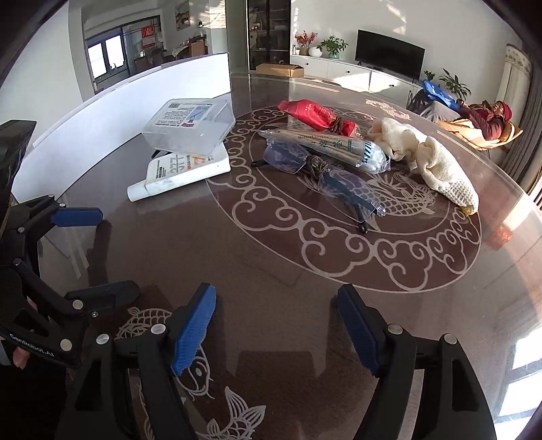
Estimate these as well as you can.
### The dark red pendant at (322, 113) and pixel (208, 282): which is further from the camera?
not visible

